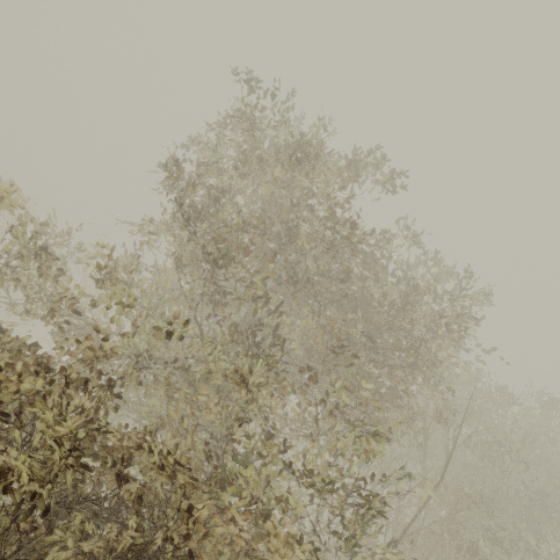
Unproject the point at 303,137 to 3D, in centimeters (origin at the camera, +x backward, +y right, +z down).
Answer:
(-632, 36, -231)

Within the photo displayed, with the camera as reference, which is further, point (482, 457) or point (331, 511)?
point (482, 457)

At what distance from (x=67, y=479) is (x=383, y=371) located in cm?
905

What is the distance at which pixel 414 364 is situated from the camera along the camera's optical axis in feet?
24.1

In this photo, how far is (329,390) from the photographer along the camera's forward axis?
7.55 metres

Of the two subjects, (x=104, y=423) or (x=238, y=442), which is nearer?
(x=238, y=442)

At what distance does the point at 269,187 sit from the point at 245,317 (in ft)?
10.2

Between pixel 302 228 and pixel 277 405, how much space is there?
2596mm

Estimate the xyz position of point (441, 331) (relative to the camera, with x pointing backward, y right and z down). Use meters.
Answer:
(-7.19, 3.04, 0.99)

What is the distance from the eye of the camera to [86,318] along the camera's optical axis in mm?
8051

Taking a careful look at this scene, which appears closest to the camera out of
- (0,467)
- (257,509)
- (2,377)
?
(0,467)

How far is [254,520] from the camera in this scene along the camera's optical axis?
392 centimetres

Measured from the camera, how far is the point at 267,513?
4.04m

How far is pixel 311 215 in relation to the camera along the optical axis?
6.77 m

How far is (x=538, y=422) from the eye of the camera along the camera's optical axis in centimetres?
1616

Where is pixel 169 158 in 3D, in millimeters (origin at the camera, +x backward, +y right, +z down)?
(-6902, -2040, -2219)

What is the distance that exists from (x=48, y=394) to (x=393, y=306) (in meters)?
6.55

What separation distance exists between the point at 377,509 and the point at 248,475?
1.39 metres

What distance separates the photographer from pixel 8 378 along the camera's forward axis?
9.68ft

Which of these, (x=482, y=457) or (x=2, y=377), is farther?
(x=482, y=457)

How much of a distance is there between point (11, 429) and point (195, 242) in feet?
11.3

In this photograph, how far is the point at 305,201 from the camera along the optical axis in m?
6.70

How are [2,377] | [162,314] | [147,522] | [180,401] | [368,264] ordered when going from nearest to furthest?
[2,377] < [147,522] < [180,401] < [162,314] < [368,264]
